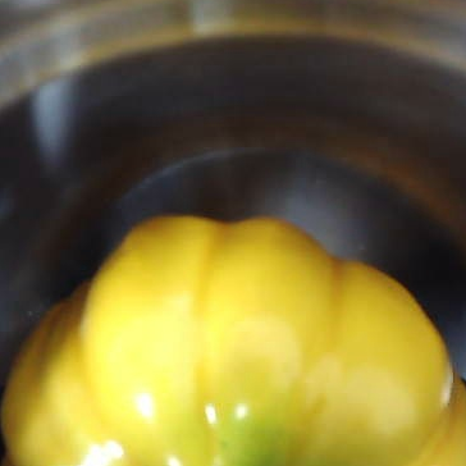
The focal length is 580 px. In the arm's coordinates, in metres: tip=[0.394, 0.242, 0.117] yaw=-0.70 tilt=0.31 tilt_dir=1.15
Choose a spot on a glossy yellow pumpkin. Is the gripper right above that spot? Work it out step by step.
Glossy yellow pumpkin: at (243, 391)
Going straight down, the gripper lands at: (238, 386)
Gap right in the picture ≈ 0.004 m
Gap up in the picture ≈ 0.016 m
Picture right, in the arm's axes = (cos(yaw), sin(yaw)) = (cos(-0.70), sin(-0.70)) = (0.765, -0.644)
Picture up, in the arm's axes = (-sin(yaw), cos(yaw)) = (0.644, 0.765)
Move = gap right × picture right + gap up × picture up = 0.004 × (0.765, -0.644) + 0.016 × (0.644, 0.765) = (0.013, 0.010) m
Target = tip + move = (0.394, 0.242) + (0.013, 0.010) = (0.407, 0.252) m
Length of the move = √(0.013² + 0.010²) = 0.016 m
Lined up (within 0.02 m)? 0.016 < 0.02, so yes
